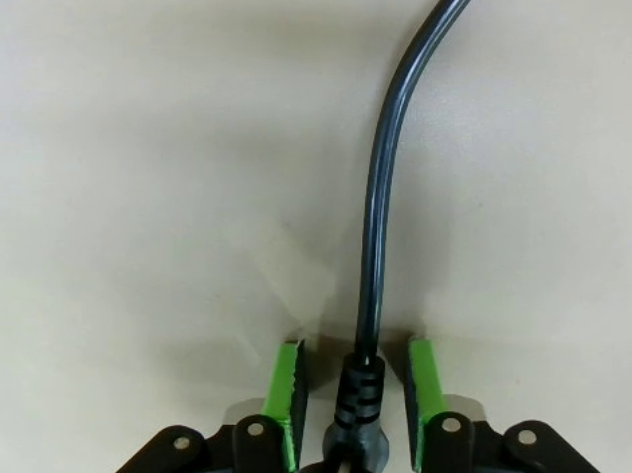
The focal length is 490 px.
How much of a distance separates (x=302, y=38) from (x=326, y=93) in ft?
0.06

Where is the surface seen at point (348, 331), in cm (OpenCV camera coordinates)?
(1.0, 3.0, 15.3)

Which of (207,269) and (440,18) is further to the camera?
(207,269)

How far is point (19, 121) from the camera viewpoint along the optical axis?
0.445ft

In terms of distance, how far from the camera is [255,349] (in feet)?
0.51

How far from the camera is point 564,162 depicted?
0.13 metres

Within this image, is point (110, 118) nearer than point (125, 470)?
No

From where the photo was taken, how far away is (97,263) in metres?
0.15

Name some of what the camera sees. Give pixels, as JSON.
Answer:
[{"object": "black cable", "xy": [379, 176]}]

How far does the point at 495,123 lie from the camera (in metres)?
0.13

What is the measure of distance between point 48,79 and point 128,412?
12.2 centimetres

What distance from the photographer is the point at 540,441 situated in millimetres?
89

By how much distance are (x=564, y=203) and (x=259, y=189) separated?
0.304ft

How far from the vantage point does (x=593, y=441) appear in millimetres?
167

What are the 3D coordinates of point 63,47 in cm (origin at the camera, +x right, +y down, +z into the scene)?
(-7.8, -5.8, 12.8)

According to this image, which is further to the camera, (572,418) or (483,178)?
(572,418)

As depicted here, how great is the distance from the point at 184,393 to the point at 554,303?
13.2 cm

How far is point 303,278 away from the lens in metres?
0.15
